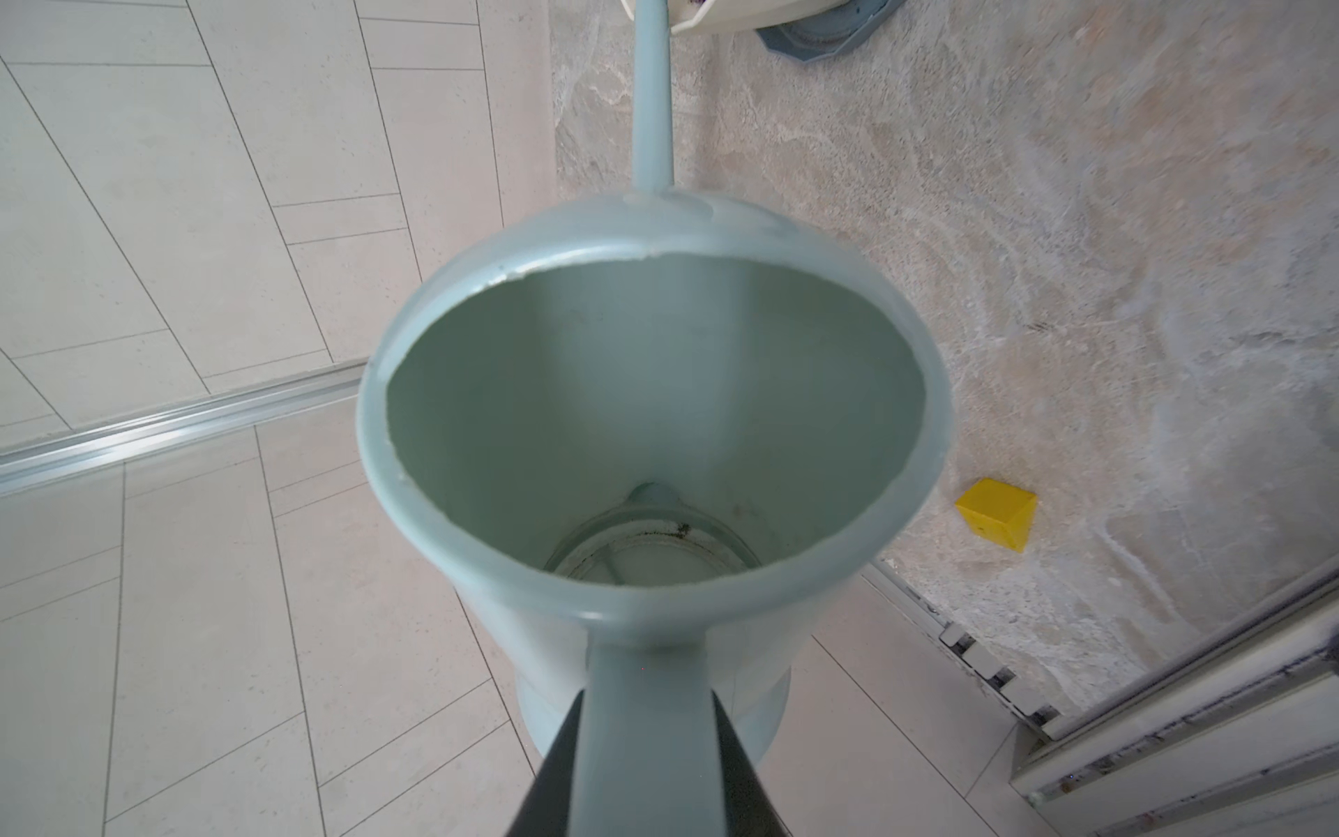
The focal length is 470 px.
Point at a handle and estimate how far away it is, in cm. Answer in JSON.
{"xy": [648, 789], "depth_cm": 4.8}
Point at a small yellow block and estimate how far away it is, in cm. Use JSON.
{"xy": [997, 507], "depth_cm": 27.8}
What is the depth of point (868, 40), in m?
0.27
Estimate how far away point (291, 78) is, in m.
0.46
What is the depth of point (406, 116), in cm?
52.0
